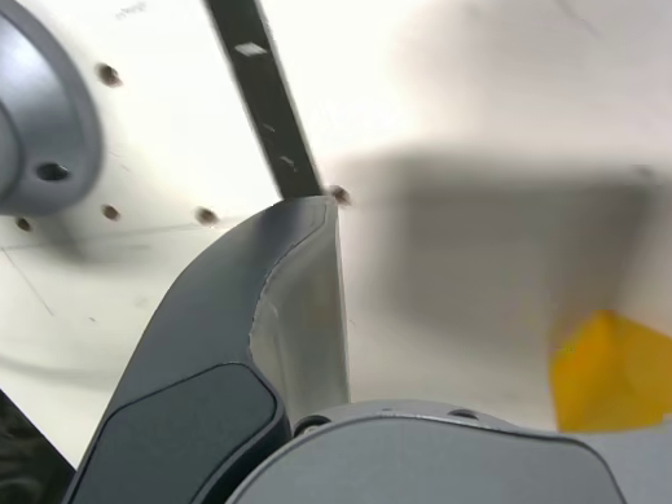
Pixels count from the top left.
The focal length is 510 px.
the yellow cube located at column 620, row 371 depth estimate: 18.9 centimeters
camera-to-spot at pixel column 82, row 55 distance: 19.5 centimeters
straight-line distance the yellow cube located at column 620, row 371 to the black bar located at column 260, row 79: 17.3 centimeters
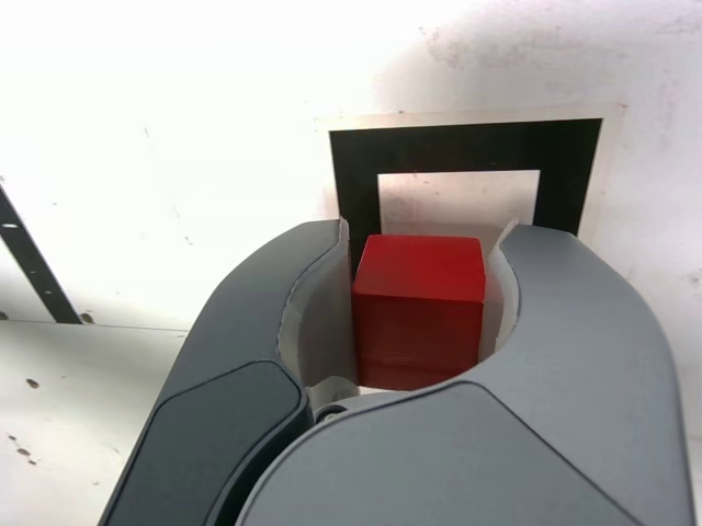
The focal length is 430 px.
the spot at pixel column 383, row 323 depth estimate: 12.4 centimeters
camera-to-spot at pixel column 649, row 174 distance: 15.5 centimeters
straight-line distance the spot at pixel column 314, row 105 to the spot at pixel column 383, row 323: 8.9 centimeters
